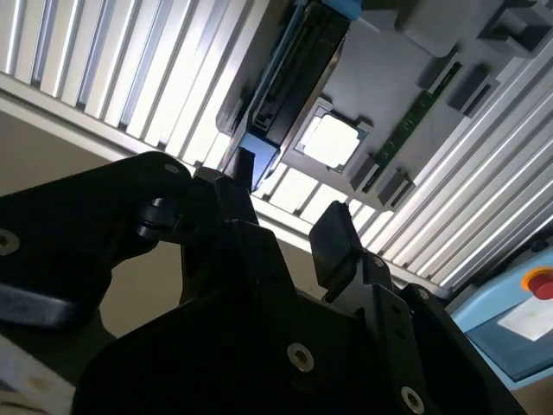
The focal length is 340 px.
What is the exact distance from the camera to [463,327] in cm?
42.5

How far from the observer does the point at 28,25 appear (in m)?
0.283

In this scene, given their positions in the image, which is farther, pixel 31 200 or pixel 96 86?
pixel 96 86

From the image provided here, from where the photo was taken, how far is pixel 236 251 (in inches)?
3.28

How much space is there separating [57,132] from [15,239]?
0.327 m

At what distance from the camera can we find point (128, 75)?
30.5cm

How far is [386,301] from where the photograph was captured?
0.298 ft

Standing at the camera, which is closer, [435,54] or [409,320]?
[409,320]

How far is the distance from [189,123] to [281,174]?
0.104 m

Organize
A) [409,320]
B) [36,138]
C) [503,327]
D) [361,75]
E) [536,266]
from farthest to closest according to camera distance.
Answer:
[503,327], [536,266], [36,138], [361,75], [409,320]

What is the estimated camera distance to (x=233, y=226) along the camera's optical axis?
8.9 centimetres

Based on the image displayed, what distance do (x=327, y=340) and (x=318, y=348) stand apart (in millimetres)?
12

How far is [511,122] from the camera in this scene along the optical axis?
0.333 m

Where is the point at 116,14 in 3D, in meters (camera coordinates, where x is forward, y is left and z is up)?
(0.280, 0.133, 0.162)

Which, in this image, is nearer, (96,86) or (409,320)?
(409,320)

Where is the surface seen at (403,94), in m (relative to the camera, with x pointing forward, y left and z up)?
(0.309, -0.116, 0.106)

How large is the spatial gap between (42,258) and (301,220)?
0.333 meters

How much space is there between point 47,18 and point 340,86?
0.253m

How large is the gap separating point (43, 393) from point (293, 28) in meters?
0.167

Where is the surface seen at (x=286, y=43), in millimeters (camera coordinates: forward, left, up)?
(162, -4, 80)

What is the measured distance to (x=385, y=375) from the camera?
2.70 inches

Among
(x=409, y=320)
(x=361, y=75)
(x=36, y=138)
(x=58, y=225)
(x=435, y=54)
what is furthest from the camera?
(x=36, y=138)

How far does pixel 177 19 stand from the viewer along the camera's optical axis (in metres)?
0.282
